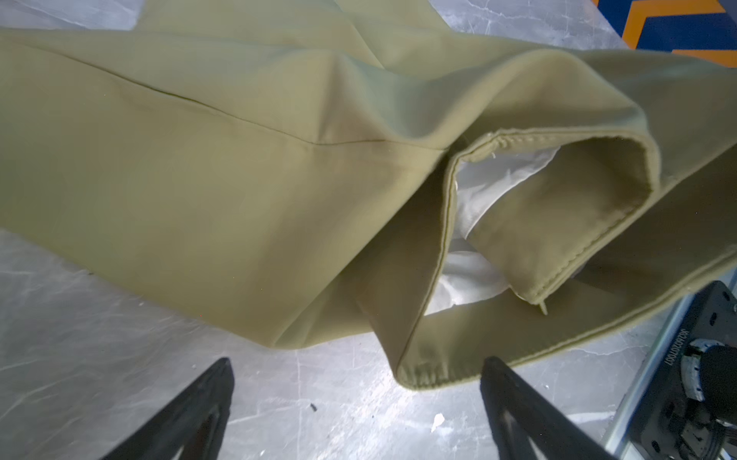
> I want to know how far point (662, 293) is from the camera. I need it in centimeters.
About 10.6 centimeters from the camera.
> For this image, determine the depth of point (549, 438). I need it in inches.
Roughly 2.6 inches.
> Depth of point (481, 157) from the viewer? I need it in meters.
0.110 meters, roughly.
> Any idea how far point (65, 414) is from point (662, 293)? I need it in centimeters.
It comes to 31.4 centimeters.
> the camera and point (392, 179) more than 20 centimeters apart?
no
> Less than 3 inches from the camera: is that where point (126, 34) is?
no
